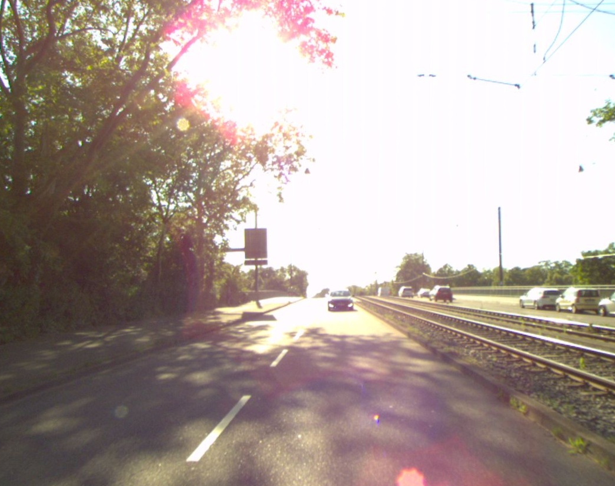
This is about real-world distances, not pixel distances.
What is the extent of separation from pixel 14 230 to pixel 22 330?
3446 millimetres

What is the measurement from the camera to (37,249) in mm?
17143

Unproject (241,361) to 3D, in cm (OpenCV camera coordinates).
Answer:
(-155, 284, 1260)

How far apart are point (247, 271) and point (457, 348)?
130ft

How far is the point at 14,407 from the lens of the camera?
8.10m

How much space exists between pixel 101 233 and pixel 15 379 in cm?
928

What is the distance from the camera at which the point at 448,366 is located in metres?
9.96

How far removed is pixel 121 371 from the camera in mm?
11812

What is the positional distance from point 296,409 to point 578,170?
24.8 meters

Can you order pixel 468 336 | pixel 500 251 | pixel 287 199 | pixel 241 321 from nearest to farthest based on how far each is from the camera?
pixel 468 336, pixel 241 321, pixel 287 199, pixel 500 251

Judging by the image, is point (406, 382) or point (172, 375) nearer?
point (406, 382)

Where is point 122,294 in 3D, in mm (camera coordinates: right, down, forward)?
(-7682, 2257, 22675)

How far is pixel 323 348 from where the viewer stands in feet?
47.9

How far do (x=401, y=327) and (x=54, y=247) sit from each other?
501 inches

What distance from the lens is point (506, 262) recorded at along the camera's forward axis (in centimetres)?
6577

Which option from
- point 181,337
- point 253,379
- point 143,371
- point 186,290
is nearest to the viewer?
point 253,379

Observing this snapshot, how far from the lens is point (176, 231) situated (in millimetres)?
33315

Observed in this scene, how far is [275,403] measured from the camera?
25.4 feet

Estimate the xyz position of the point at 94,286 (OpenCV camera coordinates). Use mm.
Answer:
(-8271, 1800, 21351)

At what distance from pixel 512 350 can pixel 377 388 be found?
5630mm

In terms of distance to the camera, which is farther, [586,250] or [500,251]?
[500,251]

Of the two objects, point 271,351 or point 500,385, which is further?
point 271,351

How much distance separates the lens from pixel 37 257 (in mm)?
17087
